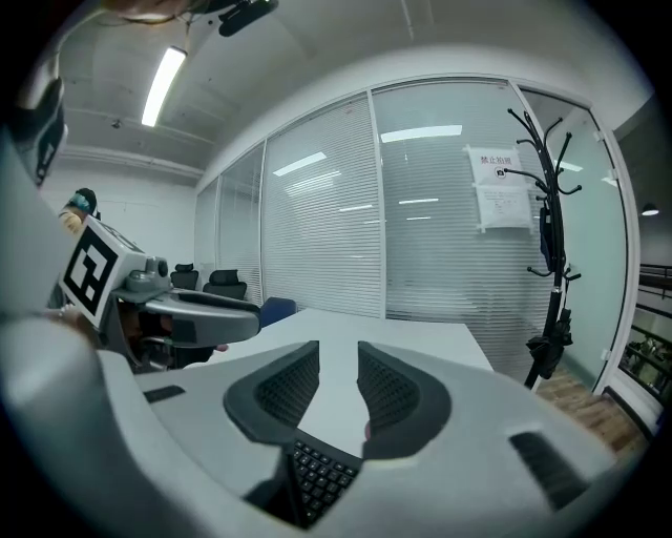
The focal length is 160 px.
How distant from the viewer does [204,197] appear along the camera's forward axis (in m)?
2.185

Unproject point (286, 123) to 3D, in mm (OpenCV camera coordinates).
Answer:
(-495, -1357, 1198)

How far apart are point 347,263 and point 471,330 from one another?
0.827 m

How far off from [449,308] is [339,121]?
1473 millimetres

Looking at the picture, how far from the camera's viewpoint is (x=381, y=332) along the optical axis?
69.7 cm

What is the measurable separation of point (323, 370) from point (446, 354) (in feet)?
1.452

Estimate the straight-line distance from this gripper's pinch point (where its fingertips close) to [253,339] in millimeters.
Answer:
701

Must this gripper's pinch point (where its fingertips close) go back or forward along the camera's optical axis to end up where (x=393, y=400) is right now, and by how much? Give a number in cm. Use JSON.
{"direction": "back", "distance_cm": 4.1}

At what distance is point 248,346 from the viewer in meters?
0.565

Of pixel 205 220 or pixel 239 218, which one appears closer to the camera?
pixel 239 218

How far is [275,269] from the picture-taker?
1.287 metres

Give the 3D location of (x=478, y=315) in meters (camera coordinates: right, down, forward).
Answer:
(0.751, 0.283, 0.647)

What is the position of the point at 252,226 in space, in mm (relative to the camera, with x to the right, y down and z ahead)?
(-849, -365, 1455)

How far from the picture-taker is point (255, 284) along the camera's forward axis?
4.753ft

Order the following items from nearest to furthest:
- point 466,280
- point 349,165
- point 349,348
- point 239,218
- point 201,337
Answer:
point 201,337
point 349,348
point 466,280
point 349,165
point 239,218

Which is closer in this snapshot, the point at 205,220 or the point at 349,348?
the point at 349,348

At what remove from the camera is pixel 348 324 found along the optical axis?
2.696 feet

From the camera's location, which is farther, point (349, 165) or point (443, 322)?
point (349, 165)

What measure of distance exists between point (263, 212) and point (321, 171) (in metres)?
0.681

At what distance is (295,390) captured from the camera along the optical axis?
7.4cm

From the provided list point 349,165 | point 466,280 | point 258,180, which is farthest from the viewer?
point 258,180

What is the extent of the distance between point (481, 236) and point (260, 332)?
4.005 ft

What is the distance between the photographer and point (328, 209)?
1.033 m

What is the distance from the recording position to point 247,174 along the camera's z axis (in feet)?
4.980

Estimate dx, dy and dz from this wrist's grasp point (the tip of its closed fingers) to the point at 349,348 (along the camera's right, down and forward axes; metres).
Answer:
(0.055, 0.287, 0.471)

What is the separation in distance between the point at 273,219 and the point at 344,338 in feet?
3.669

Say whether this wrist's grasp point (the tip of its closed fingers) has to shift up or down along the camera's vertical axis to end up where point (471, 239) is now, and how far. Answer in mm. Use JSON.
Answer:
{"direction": "up", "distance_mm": 174}
